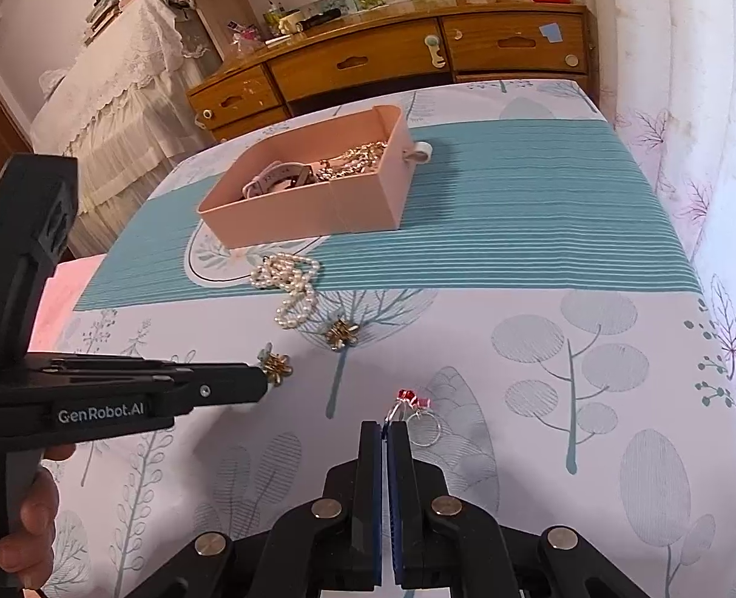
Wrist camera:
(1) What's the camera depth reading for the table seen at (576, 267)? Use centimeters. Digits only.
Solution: 19.7
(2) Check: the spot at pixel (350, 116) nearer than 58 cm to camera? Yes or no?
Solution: yes
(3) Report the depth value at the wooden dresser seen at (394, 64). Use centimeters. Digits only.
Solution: 82.9
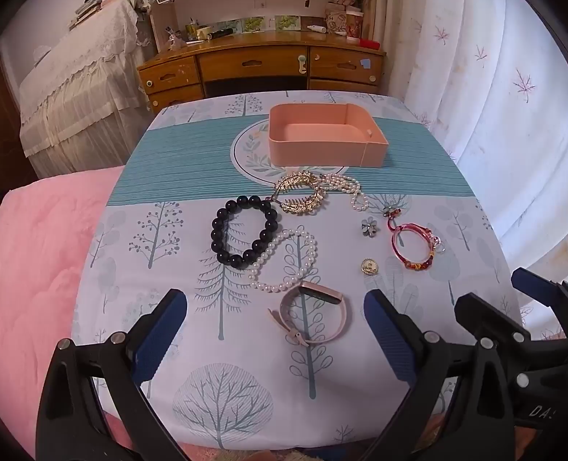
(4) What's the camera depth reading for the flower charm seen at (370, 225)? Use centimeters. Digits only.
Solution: 26.5
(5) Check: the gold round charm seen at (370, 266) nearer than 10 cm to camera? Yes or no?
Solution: no
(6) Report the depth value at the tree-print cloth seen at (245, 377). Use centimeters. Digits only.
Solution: 18.1
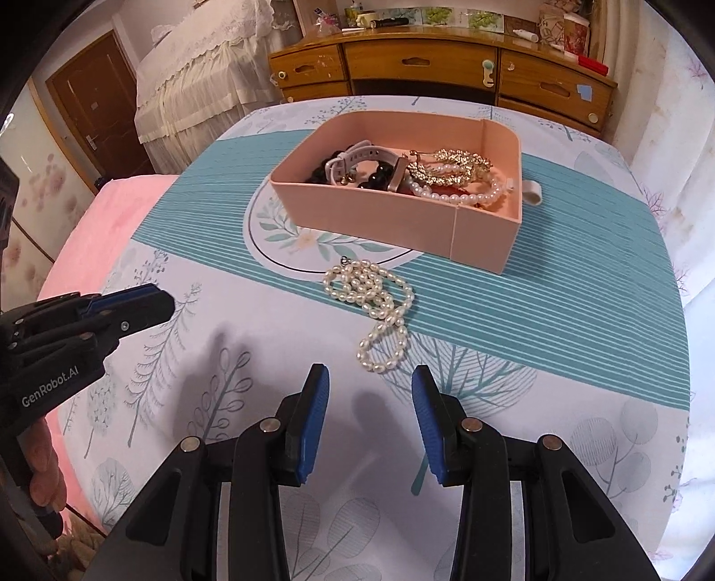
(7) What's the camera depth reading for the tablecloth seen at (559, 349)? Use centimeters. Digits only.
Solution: 13.7
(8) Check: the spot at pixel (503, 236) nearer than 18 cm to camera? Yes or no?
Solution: yes
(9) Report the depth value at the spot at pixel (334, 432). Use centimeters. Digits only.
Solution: 13.8
